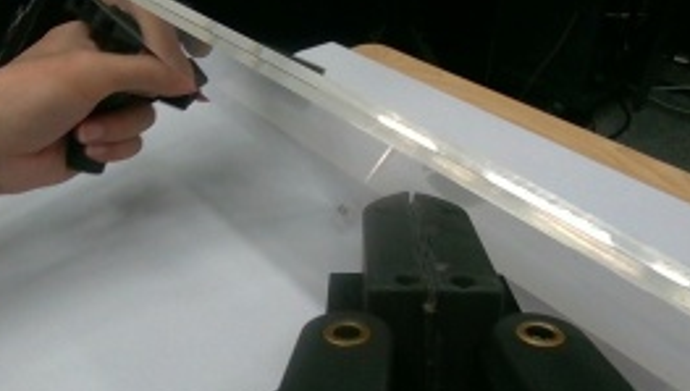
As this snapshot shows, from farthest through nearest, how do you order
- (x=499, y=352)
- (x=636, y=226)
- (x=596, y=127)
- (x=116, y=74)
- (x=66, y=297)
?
1. (x=596, y=127)
2. (x=636, y=226)
3. (x=66, y=297)
4. (x=116, y=74)
5. (x=499, y=352)

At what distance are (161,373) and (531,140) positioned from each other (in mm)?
333

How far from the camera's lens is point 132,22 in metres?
0.29

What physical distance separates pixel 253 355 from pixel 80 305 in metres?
0.11

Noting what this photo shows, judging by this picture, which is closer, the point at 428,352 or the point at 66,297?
the point at 428,352

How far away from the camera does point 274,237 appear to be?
0.37m

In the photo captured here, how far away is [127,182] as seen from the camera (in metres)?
0.43

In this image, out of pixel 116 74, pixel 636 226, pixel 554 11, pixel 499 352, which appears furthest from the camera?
pixel 554 11

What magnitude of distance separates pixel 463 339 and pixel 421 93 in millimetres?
476

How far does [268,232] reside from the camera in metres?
0.38

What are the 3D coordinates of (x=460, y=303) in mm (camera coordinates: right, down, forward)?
(16, 15, 77)

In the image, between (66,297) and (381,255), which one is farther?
(66,297)

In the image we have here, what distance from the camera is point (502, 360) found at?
0.223 ft

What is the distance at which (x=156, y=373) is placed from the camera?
29.0cm

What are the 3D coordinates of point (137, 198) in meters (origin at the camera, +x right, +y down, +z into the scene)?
(-0.148, 0.002, 0.411)

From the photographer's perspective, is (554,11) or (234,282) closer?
(234,282)

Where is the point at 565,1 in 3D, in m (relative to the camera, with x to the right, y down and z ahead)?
(0.553, -0.486, 1.436)

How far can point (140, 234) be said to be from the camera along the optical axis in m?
0.38

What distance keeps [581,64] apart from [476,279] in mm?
1592

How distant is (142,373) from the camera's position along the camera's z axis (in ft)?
0.95

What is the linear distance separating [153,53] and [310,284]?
15.4 centimetres

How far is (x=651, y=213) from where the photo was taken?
38.7cm

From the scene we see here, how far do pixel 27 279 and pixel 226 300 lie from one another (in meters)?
0.13
